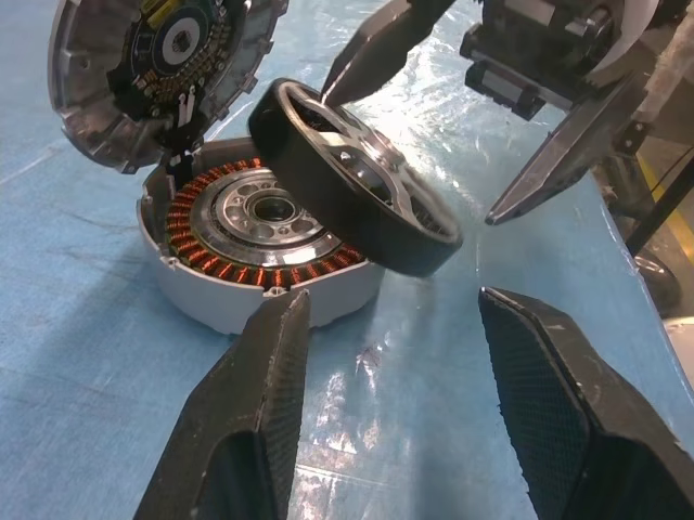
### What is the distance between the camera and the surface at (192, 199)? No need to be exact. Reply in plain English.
The surface at (192, 199) appears at a camera distance of 16 centimetres.

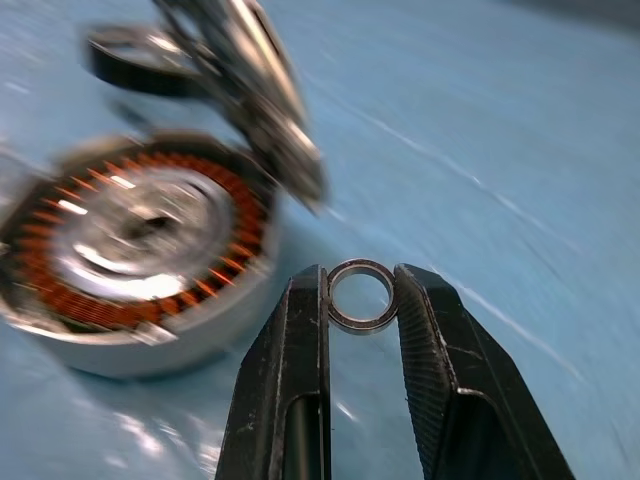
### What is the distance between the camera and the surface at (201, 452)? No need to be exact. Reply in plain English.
The surface at (201, 452) appears at a camera distance of 12 centimetres.

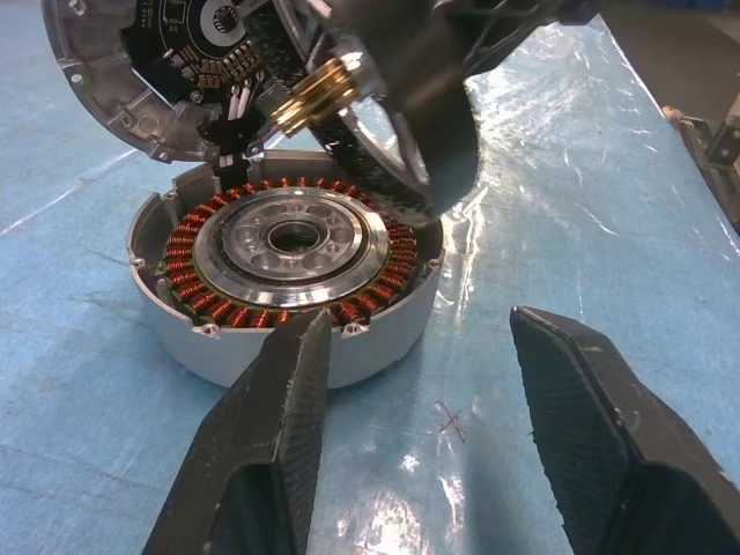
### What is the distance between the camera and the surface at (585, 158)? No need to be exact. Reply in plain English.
The surface at (585, 158) appears at a camera distance of 25 centimetres.

